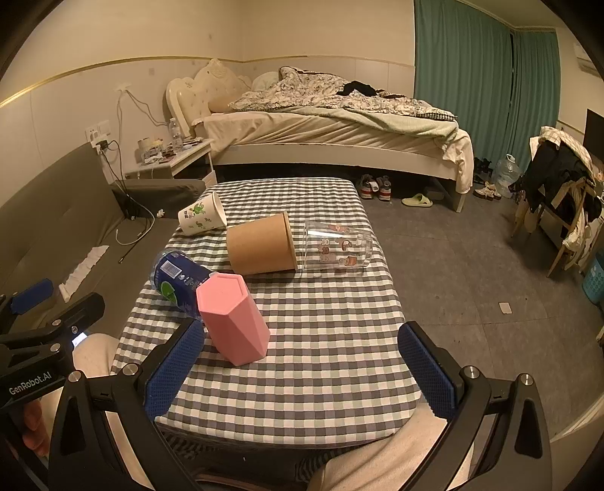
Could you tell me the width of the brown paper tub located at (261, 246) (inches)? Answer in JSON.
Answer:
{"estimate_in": 3.5}
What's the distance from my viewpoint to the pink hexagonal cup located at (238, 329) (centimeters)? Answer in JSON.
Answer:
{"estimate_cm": 19.9}
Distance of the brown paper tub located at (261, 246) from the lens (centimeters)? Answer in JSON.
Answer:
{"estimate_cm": 29.8}
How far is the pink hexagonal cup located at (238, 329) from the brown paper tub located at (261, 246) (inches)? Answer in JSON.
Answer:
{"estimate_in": 5.0}
